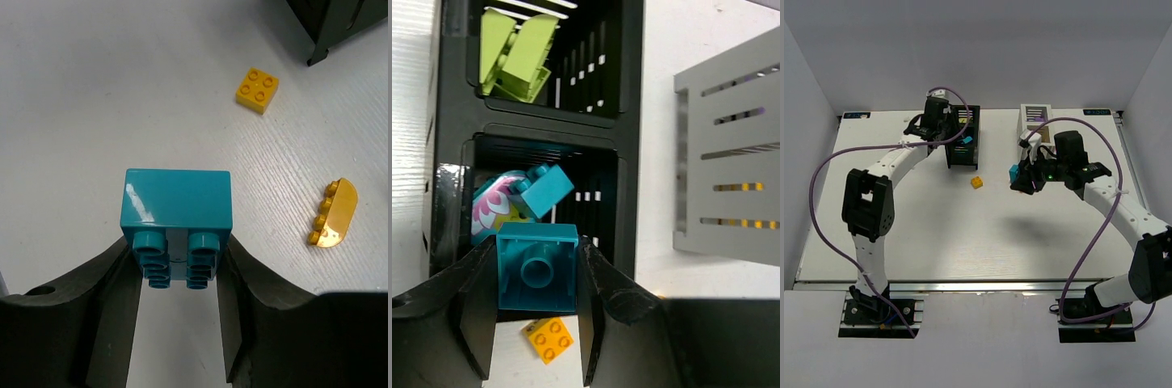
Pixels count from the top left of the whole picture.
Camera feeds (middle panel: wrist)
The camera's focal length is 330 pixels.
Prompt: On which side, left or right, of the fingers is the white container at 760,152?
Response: right

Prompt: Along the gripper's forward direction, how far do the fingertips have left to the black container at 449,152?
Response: 2.5 centimetres

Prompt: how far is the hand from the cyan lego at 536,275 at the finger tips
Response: 1.8 centimetres

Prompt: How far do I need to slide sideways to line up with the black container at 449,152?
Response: left: 3.8 centimetres

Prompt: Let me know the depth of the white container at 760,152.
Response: 26.9 centimetres

